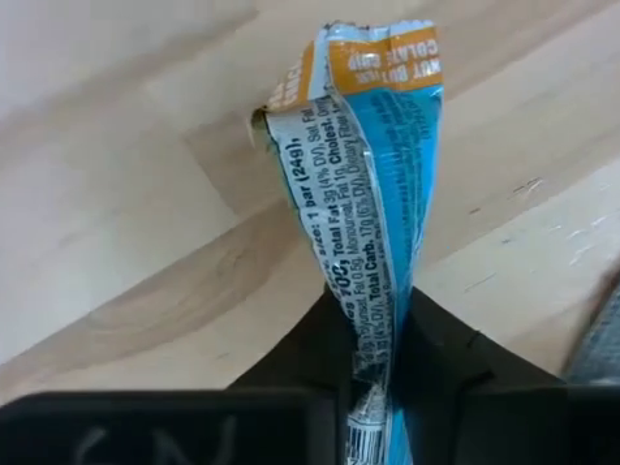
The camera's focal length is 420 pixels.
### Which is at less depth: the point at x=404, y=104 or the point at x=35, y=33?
The point at x=404, y=104.

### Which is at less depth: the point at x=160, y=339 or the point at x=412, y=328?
The point at x=412, y=328.

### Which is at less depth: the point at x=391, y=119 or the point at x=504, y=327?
The point at x=391, y=119.

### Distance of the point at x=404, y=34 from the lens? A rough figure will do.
9 cm.

